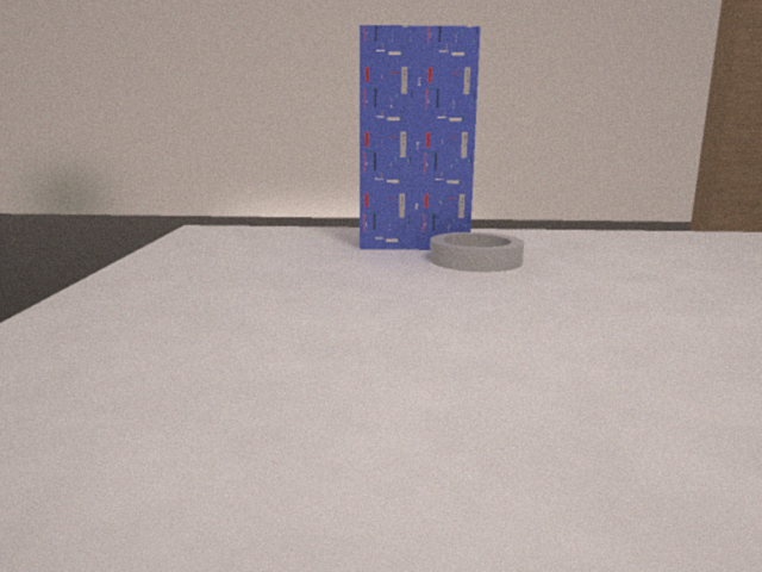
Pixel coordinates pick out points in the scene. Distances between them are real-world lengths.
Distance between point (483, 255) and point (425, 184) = 14 cm
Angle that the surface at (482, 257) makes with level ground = 90 deg
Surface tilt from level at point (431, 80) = 90 deg
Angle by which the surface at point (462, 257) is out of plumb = 0 deg
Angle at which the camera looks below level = 15 deg
